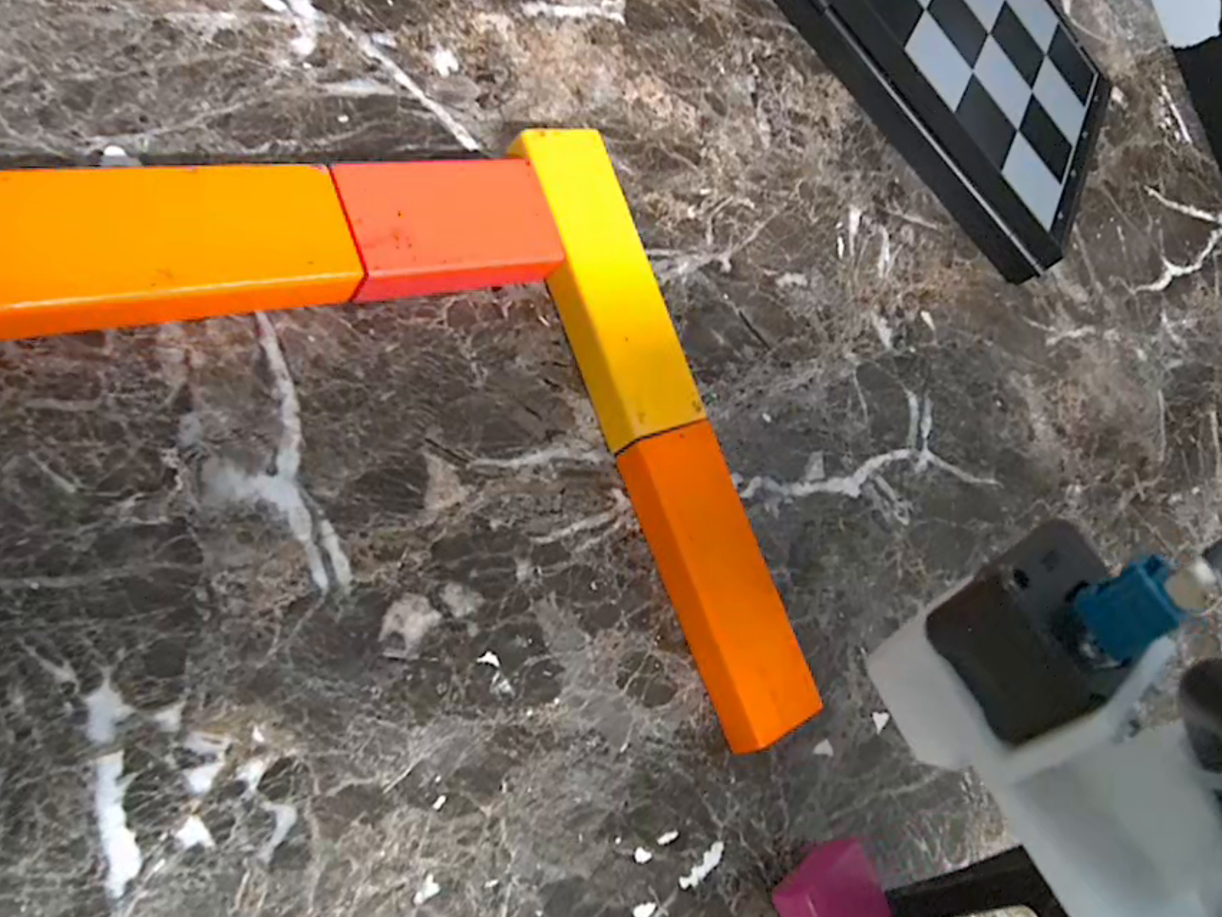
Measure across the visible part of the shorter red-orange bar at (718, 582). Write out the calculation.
Actual size ≈ 9.0 cm
Edges: (659, 433), (781, 738)
Size in pixels = √((781 - 659)² + (738 - 433)²) = 328 px
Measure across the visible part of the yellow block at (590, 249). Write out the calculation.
Actual size ≈ 9.0 cm
Edges: (546, 130), (658, 433)
Size in pixels = √((658 - 546)² + (433 - 130)²) = 323 px
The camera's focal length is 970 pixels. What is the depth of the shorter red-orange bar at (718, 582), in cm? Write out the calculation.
Distance from the camera = focal length · actual size / size in pixels = 970 · 9.0 / 328 = 26.6 cm
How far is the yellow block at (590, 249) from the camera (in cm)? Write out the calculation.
Distance from the camera = focal length · actual size / size in pixels = 970 · 9.0 / 323 = 27.0 cm
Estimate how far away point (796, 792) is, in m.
0.30
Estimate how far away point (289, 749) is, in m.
0.21
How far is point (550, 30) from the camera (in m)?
0.32
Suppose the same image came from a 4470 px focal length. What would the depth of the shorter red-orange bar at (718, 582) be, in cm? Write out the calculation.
Distance from the camera = focal length · actual size / size in pixels = 4470 · 9.0 / 328 = 122.7 cm
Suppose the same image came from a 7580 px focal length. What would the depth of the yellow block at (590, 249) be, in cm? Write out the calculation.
Distance from the camera = focal length · actual size / size in pixels = 7580 · 9.0 / 323 = 211.2 cm
